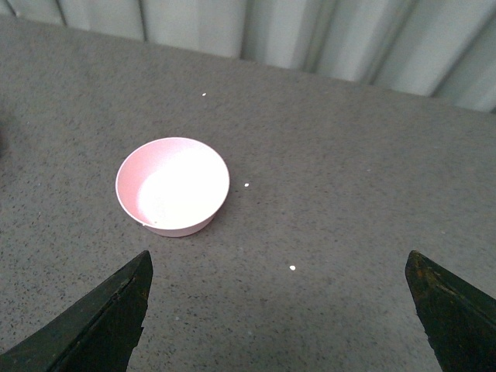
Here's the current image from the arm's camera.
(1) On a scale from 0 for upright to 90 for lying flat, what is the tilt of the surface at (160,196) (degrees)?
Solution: 89 degrees
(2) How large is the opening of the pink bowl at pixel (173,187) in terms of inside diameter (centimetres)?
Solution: 11 cm
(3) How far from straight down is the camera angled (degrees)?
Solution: 36 degrees
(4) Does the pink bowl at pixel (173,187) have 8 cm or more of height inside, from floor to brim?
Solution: no
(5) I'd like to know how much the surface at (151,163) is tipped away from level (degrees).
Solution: 71 degrees
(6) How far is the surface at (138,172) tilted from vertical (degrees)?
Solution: 15 degrees
